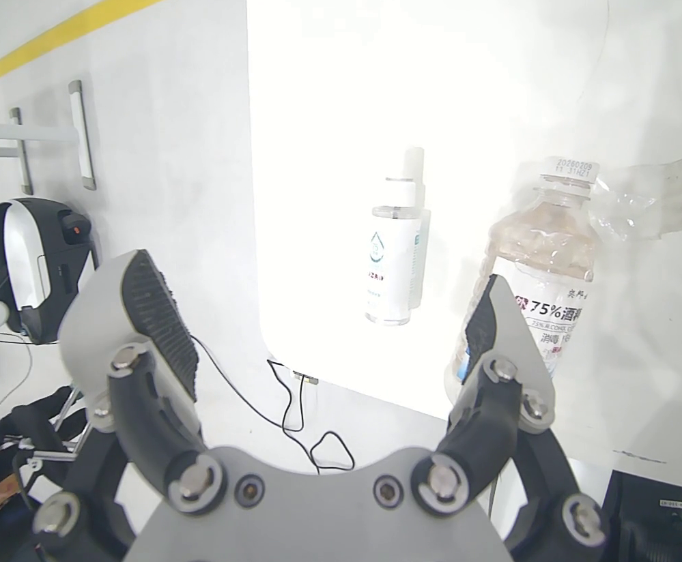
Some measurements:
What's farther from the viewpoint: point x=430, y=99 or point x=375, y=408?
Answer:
Point x=375, y=408
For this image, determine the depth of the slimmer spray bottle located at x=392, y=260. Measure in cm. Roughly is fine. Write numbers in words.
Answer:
Twenty-five centimetres
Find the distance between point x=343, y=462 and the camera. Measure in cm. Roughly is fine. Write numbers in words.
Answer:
One hundred twenty-three centimetres
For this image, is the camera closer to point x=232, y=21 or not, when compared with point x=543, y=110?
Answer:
No
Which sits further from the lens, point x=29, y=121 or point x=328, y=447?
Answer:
Point x=29, y=121
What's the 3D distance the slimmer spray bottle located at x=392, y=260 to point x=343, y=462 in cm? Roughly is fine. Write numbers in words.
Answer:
One hundred nineteen centimetres
